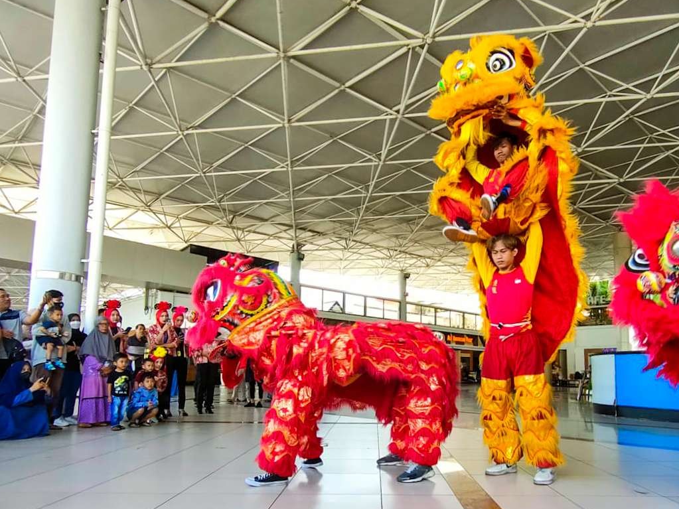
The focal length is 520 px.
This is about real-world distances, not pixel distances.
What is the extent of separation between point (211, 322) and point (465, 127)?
2122mm

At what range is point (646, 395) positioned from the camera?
7.44 metres

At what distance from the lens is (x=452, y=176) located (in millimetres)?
3621

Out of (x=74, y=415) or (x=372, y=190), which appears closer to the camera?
(x=74, y=415)

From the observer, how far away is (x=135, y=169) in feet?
52.4

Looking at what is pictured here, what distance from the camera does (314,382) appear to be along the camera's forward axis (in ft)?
10.3

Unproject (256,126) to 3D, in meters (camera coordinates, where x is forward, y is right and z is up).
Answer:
(12.54, -1.91, 2.99)

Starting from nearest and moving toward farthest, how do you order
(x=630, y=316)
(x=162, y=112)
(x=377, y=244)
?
(x=630, y=316) → (x=162, y=112) → (x=377, y=244)

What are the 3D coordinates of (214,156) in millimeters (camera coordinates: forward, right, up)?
(15160, -3471, 2755)

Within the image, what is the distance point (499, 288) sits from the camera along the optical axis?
3.43 m

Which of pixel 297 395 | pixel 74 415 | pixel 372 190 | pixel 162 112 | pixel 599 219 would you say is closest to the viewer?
pixel 297 395

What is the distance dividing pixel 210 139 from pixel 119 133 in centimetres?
215

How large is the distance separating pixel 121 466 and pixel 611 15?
33.9 feet

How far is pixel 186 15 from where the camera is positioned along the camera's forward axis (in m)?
9.34

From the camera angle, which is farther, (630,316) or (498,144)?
(498,144)

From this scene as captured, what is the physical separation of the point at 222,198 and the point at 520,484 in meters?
16.4

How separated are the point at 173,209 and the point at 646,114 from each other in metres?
15.6

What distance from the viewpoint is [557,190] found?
10.6 feet

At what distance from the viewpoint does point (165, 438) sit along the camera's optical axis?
508 cm

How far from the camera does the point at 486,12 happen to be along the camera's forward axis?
9119mm

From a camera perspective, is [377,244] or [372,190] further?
[377,244]

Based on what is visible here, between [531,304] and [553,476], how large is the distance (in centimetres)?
111

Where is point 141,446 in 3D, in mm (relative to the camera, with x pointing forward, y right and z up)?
(4549, -1670, -1644)
